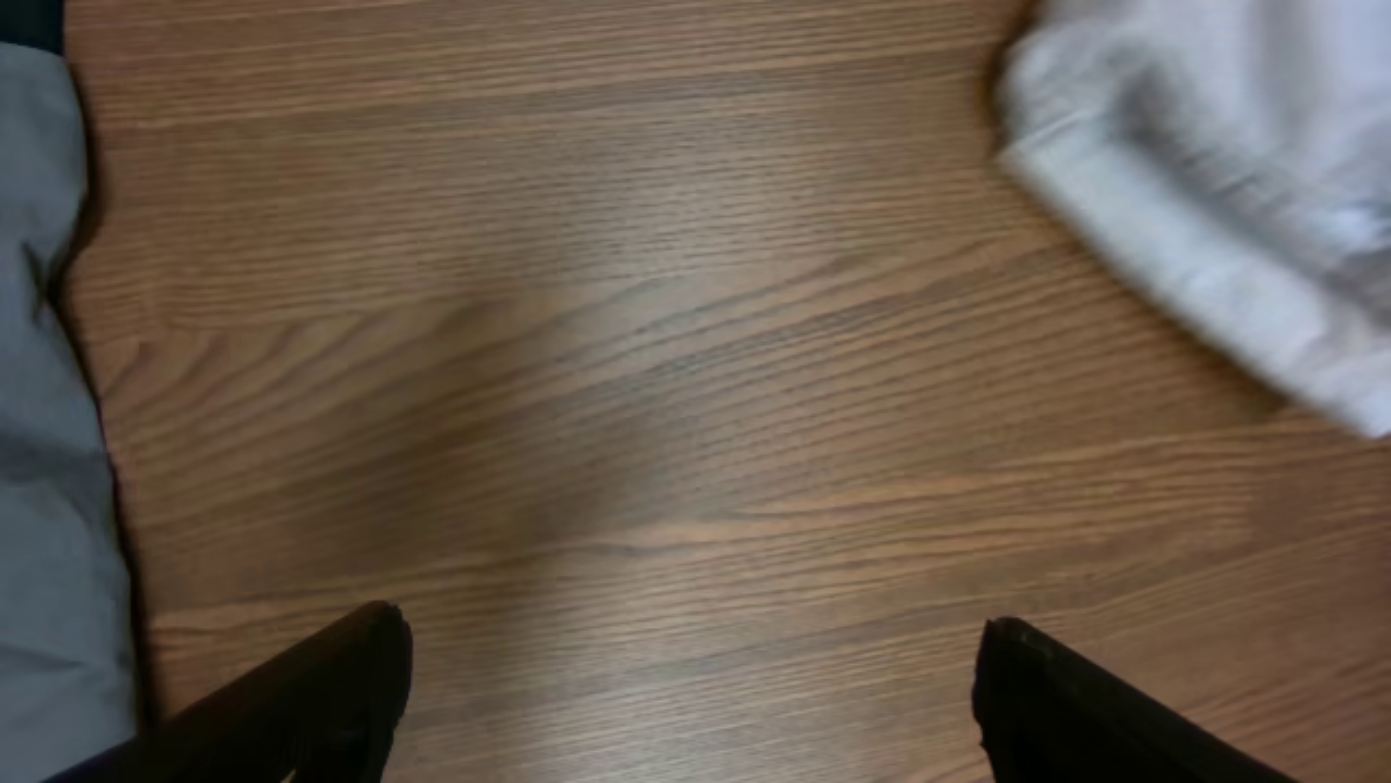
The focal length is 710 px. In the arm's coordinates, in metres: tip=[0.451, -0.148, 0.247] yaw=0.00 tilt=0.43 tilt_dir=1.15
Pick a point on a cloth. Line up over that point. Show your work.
Cloth: pixel (1200, 107)
Spot straight below the gripper: (601, 427)
Offset right in the picture ≈ 0.279 m
Offset up in the picture ≈ 0.156 m
Picture right, in the arm's axes = (cos(yaw), sin(yaw)) = (cos(0.00), sin(0.00)) = (1.000, 0.000)
Picture up, in the arm's axes = (-sin(yaw), cos(yaw)) = (0.000, 1.000)
Move = offset right × picture right + offset up × picture up = 0.279 × (1.000, 0.000) + 0.156 × (0.000, 1.000) = (0.279, 0.156) m
Target = tip + move = (0.451, -0.148) + (0.279, 0.156) = (0.730, 0.008) m
Distance to move = √(0.279² + 0.156²) = 0.320 m
Lined up already (within 0.02 m)? 0.320 ≥ 0.02, so no
